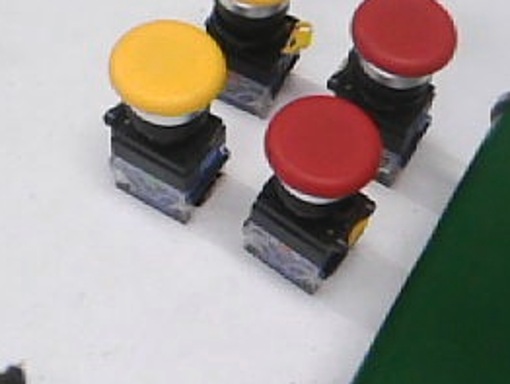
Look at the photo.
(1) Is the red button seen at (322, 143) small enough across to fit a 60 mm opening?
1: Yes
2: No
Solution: 1
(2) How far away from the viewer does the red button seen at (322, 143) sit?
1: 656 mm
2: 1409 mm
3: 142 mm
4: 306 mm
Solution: 4
